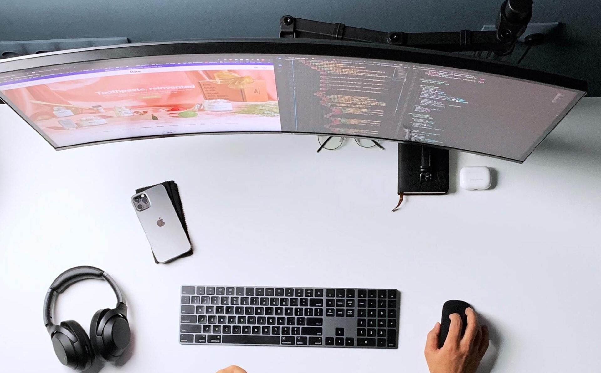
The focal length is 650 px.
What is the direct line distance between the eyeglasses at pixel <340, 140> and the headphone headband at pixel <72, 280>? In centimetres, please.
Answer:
59.6
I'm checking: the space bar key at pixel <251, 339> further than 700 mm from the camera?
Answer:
yes
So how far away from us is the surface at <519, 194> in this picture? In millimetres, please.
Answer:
1269
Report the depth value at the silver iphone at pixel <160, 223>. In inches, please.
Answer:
50.5
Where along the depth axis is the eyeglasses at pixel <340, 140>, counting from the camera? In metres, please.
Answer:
1.317
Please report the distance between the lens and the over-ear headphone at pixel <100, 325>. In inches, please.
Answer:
47.5
